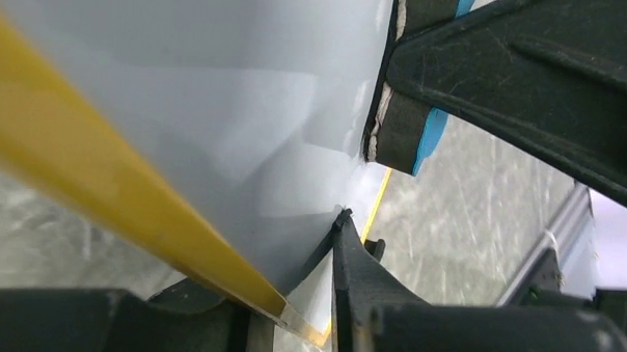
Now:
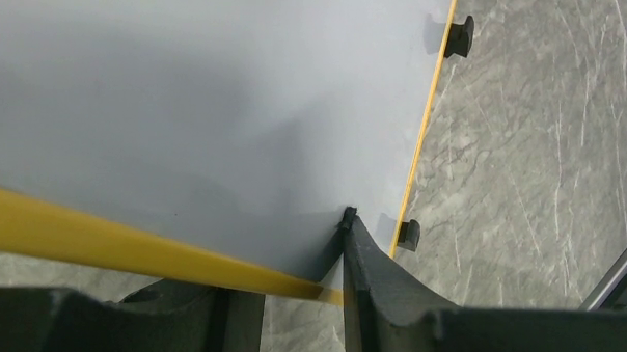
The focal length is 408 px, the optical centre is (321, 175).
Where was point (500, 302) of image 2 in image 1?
[443, 287]
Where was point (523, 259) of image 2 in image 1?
[462, 248]
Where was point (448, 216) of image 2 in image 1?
[404, 211]
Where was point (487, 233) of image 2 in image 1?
[435, 225]
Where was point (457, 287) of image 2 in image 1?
[409, 275]
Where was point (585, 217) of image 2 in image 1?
[511, 209]
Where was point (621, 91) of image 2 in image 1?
hidden
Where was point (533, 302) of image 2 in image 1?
[468, 286]
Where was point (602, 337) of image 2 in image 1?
on the gripper
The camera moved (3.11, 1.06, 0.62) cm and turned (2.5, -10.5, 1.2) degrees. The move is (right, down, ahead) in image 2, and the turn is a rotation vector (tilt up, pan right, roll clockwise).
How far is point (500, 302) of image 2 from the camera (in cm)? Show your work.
Same point in image 1: (443, 287)
Lens distortion: small
Corrected for the turn = (443, 287) rotated by (-2.5, 10.5, -1.2) degrees = (535, 312)
Parallax in x = 535 - 500 = 35 px
Pixels from centre = 535 - 321 = 214 px
Depth = (focal length * move right - pixels from centre * move ahead) / parallax = (408 * 3.11 - 214 * 0.62) / 35 = (1268.88 - 132.68) / 35 = 1136.2 / 35 = 32.5 cm
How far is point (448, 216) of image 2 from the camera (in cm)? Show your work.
Same point in image 1: (404, 211)
Lens distortion: small
Corrected for the turn = (404, 211) rotated by (-2.5, 10.5, -1.2) degrees = (487, 229)
Parallax in x = 487 - 448 = 39 px
Pixels from centre = 487 - 321 = 166 px
Depth = (focal length * move right - pixels from centre * move ahead) / parallax = (408 * 3.11 - 166 * 0.62) / 39 = (1268.88 - 102.92) / 39 = 1165.96 / 39 = 29.9 cm
